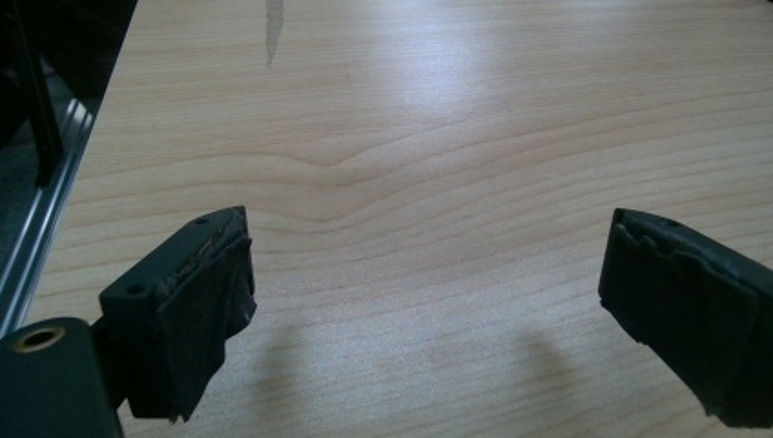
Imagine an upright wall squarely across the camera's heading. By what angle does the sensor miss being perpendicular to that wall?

around 35 deg

